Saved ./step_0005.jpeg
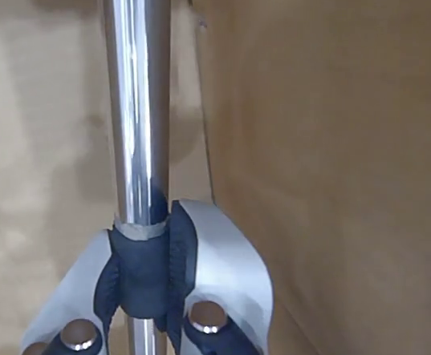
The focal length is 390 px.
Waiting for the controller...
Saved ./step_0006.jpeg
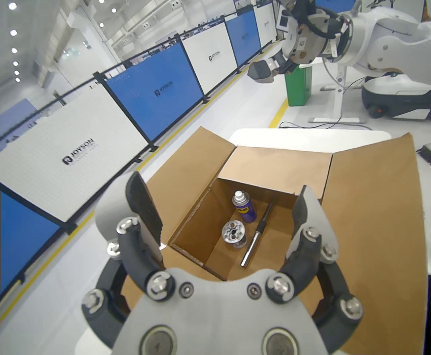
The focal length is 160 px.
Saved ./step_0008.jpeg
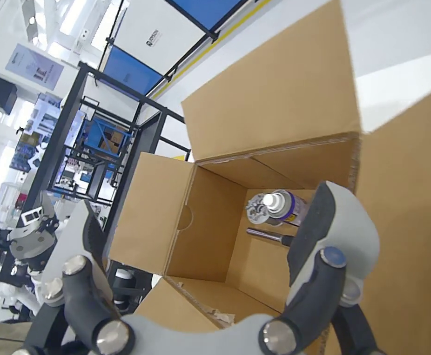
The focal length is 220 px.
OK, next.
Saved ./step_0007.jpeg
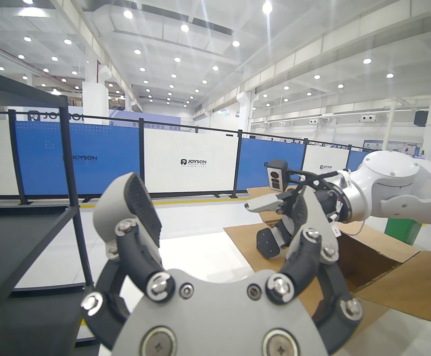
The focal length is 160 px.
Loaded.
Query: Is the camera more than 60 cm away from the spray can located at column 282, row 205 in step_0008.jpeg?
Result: no
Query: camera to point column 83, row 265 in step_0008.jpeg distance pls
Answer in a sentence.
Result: Relative to the camera, point column 83, row 265 in step_0008.jpeg sits at a depth of 7.4 cm.
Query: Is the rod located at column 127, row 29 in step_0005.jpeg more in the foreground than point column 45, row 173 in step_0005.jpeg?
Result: yes
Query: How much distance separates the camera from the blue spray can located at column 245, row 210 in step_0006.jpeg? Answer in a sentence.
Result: Looking through the camera, the blue spray can located at column 245, row 210 in step_0006.jpeg is about 39.9 cm away.
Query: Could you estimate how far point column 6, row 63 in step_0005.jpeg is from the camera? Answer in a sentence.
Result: Point column 6, row 63 in step_0005.jpeg is at a depth of 15.2 cm.
